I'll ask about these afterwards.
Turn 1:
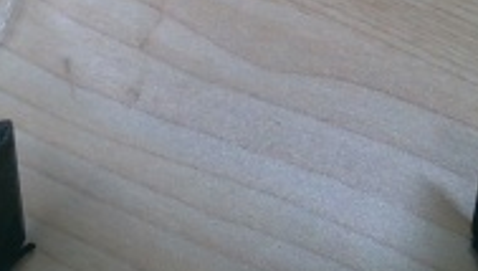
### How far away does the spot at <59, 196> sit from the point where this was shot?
10.3 cm

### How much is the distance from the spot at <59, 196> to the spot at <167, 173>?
2.1 cm

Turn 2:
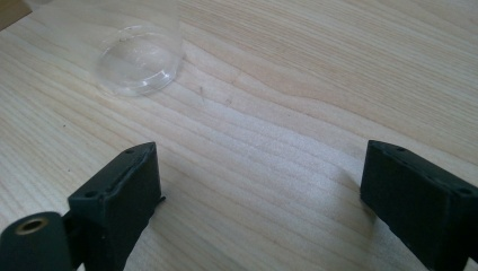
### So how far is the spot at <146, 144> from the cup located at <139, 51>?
8.0 cm

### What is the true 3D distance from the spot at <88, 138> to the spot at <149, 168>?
5.5 cm

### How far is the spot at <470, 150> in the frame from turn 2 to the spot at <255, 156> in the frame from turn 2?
9.7 cm

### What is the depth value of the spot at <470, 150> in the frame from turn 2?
11.0 cm

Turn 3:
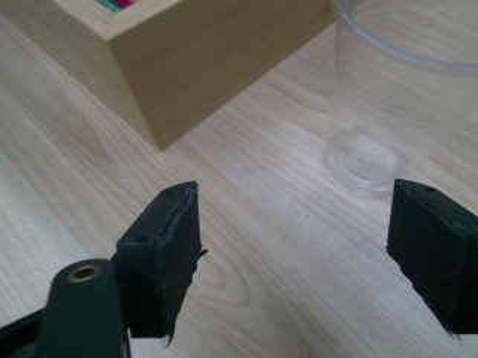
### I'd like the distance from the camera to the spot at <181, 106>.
17.9 cm

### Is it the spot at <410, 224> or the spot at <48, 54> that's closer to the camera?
the spot at <410, 224>

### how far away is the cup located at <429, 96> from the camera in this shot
9.9 cm

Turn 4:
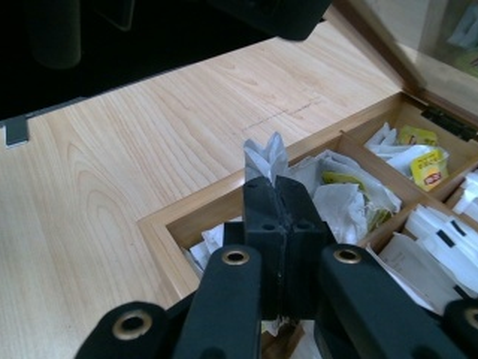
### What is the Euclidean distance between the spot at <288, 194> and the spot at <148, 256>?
18.1 cm

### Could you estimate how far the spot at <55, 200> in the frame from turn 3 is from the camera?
18.0 cm

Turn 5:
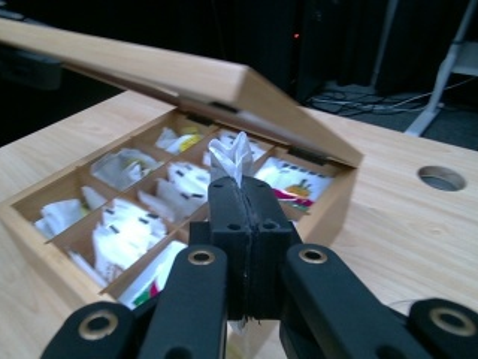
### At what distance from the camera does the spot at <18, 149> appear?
47.0 cm

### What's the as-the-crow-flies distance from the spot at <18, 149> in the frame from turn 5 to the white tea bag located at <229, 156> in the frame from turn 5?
49.0 cm

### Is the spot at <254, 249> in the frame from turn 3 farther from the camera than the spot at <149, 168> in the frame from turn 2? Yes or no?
yes

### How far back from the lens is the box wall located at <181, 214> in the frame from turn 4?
18.2 cm

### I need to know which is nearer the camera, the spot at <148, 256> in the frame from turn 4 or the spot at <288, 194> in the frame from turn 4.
the spot at <288, 194> in the frame from turn 4

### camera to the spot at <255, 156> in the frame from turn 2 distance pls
10.8 cm

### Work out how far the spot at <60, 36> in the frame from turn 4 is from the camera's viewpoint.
16.2 cm

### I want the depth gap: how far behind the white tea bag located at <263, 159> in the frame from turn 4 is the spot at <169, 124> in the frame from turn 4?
23.7 cm

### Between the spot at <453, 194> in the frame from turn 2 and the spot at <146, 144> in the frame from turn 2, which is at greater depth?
the spot at <146, 144> in the frame from turn 2

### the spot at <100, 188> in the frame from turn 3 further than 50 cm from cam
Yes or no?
no

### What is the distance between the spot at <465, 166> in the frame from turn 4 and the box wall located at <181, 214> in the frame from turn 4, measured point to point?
18.4 cm

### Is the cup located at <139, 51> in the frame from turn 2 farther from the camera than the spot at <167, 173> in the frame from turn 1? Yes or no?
yes

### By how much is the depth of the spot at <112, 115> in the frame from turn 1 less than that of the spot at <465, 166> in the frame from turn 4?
9.8 cm

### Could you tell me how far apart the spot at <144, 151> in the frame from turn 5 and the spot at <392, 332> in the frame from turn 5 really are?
31.8 cm

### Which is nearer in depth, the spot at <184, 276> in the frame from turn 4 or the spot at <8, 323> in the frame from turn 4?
the spot at <184, 276> in the frame from turn 4

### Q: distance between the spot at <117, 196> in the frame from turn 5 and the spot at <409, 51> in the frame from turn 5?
211.6 cm

